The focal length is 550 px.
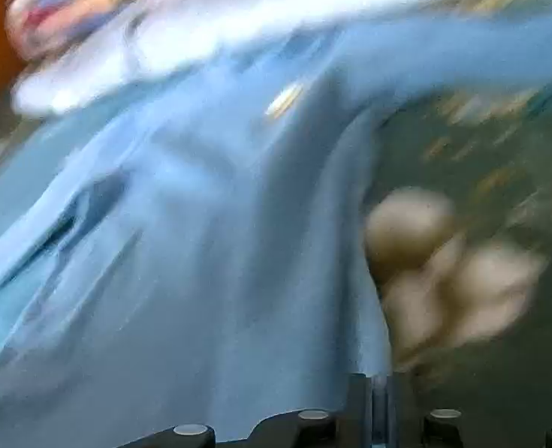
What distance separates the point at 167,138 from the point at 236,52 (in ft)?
0.58

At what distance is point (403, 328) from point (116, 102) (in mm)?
588

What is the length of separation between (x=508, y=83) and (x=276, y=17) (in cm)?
31.3

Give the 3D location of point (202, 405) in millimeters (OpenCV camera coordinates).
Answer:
(-32, 75, 226)

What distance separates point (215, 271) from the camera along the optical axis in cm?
31.6

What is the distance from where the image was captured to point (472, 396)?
0.19 metres

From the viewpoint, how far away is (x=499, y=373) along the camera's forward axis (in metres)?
0.19

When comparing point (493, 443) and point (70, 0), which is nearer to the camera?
point (493, 443)

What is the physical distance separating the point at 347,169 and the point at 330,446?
248mm

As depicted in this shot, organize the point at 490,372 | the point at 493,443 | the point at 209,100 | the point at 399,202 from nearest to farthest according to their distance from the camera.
1. the point at 493,443
2. the point at 490,372
3. the point at 399,202
4. the point at 209,100

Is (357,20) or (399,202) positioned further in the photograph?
(357,20)

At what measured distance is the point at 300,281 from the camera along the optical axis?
0.27 meters

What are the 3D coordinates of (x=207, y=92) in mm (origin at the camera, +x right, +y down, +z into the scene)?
(-66, -122, 517)

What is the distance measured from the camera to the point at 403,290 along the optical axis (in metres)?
0.24

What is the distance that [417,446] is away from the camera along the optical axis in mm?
92

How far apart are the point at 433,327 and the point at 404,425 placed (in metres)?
0.13

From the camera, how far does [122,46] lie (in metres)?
0.69

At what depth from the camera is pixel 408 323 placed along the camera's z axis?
0.23 meters

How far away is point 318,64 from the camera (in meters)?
0.47

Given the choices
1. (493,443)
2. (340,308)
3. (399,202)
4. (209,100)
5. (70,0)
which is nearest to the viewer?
(493,443)

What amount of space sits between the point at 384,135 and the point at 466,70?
67mm

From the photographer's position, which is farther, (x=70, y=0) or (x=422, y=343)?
(x=70, y=0)

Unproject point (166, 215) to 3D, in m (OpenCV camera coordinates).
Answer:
(-0.079, -0.006, 0.400)
